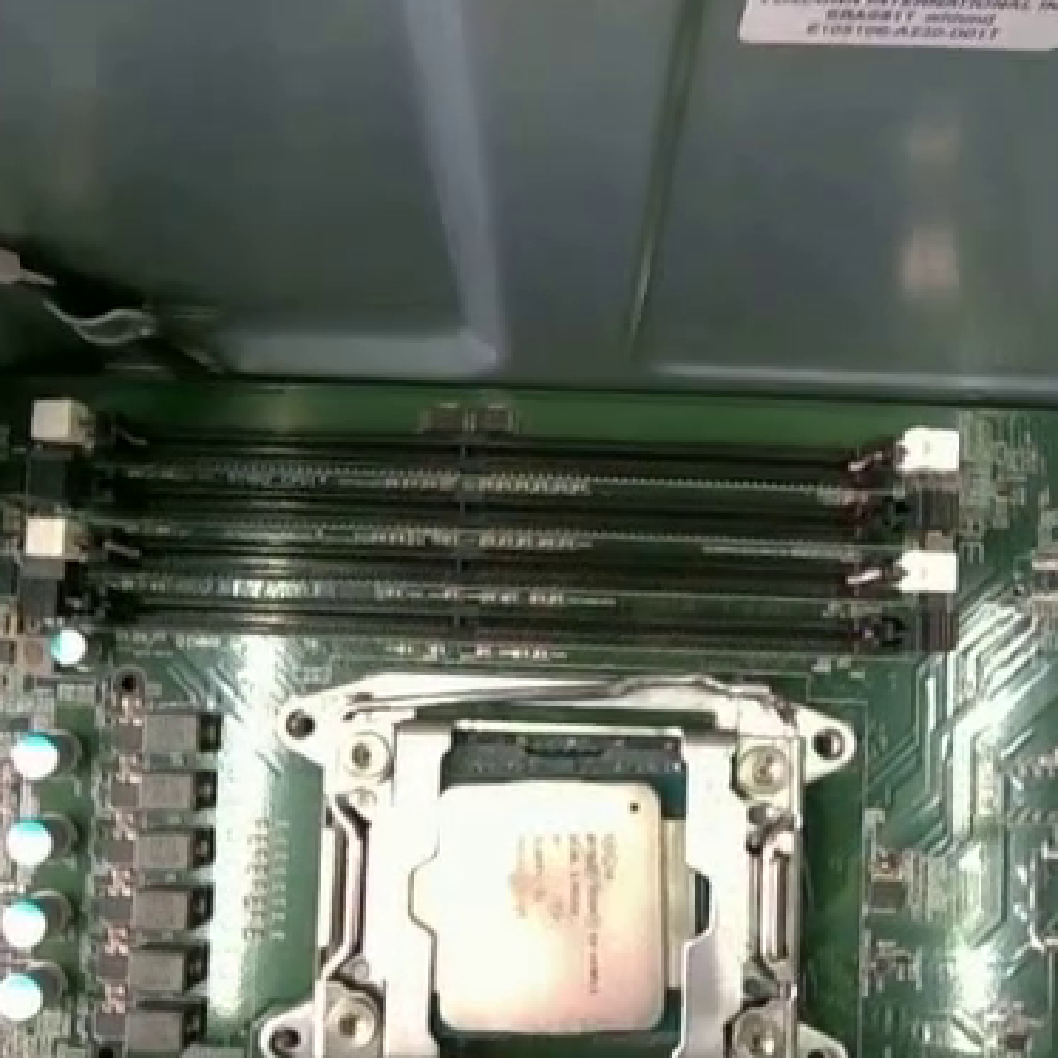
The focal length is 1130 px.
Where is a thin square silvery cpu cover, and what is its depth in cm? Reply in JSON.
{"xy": [364, 875], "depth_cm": 19.4}
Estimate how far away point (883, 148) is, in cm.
12.3
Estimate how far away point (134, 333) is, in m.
0.189
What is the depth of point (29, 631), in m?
0.203
